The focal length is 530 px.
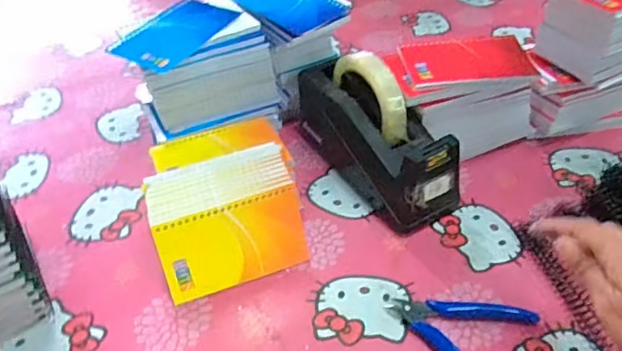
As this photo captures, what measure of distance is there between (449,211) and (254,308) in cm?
22.3

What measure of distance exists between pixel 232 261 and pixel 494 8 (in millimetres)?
673

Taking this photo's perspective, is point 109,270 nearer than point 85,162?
Yes

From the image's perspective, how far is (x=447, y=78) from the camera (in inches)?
20.90

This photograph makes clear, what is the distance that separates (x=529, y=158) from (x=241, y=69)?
344 mm

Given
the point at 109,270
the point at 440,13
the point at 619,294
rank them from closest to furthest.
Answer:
the point at 619,294
the point at 109,270
the point at 440,13

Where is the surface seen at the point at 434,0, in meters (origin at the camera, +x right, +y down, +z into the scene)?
(0.217, -0.308, 0.933)

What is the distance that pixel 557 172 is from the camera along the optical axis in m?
0.592

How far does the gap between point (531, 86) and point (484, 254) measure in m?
0.215

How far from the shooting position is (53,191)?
1.949ft

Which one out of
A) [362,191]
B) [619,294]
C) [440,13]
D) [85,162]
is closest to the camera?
[619,294]

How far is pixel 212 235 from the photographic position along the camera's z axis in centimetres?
47.0

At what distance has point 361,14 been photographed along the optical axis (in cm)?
87.5

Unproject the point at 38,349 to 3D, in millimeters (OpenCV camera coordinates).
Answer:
(-232, 148, 450)

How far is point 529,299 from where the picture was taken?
0.470 m

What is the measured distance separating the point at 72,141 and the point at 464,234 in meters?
0.483

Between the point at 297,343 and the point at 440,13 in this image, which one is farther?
the point at 440,13

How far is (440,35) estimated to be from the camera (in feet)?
2.731

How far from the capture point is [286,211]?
1.619ft

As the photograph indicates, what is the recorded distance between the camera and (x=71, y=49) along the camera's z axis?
78.7cm

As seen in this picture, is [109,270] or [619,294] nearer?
[619,294]

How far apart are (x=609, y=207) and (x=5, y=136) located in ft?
2.311

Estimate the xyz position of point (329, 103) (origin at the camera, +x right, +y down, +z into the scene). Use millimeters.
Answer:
(20, -77, 569)
